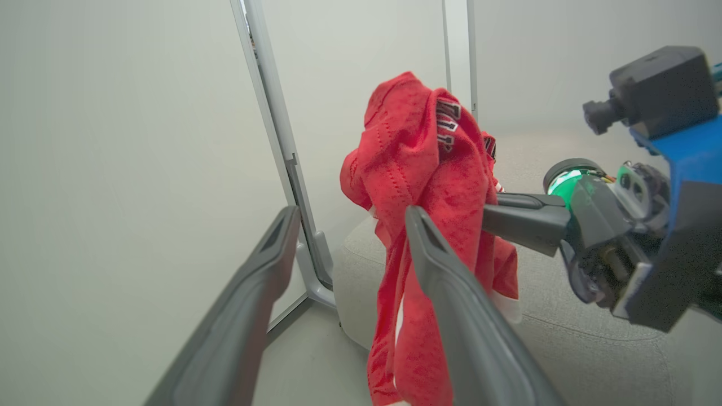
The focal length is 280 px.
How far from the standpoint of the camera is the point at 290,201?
2.552ft

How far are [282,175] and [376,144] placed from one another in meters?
0.652

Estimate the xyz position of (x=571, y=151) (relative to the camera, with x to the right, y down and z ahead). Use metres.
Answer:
(0.589, -0.122, 0.759)

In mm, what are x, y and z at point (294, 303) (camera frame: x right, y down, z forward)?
(-200, 327, 822)

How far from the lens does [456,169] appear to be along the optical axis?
0.455ft

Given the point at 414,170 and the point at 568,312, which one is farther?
the point at 568,312

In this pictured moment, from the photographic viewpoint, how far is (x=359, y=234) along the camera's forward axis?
23.66 inches

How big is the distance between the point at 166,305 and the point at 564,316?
692mm

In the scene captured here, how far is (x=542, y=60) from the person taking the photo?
41.51 inches

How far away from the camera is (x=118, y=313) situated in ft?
1.611

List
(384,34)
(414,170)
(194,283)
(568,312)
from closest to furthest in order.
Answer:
(414,170), (568,312), (194,283), (384,34)

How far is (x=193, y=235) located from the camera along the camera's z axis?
1.911ft

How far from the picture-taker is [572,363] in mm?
307

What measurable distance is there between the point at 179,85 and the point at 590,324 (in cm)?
76.0

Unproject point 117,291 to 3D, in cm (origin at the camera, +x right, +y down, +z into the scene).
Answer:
(-44.9, 17.8, 48.8)

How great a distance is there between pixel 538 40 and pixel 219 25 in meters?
1.114

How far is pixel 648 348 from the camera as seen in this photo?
281 millimetres

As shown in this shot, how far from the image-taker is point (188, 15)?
1.733 ft

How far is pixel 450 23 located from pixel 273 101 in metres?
1.028

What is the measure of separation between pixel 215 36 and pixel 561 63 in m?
1.161

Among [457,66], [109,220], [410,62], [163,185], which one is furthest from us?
[457,66]

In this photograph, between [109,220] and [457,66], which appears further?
[457,66]

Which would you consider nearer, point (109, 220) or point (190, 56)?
point (109, 220)
